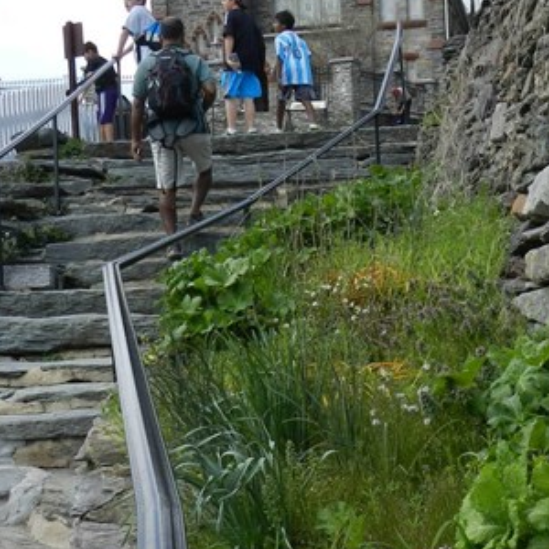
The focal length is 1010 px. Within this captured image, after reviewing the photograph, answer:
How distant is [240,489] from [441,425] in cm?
82

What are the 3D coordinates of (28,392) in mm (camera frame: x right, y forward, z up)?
(-1227, 4909, -588)

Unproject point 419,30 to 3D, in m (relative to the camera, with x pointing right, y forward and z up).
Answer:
(4.06, 29.36, 6.87)

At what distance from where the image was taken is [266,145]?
972cm

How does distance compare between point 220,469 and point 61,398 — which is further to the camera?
point 61,398

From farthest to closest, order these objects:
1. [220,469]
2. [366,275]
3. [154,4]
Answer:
1. [154,4]
2. [366,275]
3. [220,469]

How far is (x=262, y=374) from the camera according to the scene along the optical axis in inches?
133

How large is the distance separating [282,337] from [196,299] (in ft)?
3.25

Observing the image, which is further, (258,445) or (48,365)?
(48,365)

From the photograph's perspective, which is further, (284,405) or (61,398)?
(61,398)

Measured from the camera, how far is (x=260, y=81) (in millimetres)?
10560

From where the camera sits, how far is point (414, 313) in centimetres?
423

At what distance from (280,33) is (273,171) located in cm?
335

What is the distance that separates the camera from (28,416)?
4643 millimetres

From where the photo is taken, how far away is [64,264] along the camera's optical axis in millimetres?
6968

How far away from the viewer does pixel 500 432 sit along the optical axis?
10.2 ft

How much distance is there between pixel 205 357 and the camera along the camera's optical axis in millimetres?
3650

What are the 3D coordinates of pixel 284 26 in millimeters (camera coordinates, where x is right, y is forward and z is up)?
(98, 11542, 2776)

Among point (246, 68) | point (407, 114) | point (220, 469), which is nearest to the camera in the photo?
point (220, 469)

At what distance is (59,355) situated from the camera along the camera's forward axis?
18.6ft

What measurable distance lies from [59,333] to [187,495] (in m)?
2.92

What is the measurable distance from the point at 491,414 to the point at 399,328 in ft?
3.54

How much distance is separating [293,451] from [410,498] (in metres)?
0.48
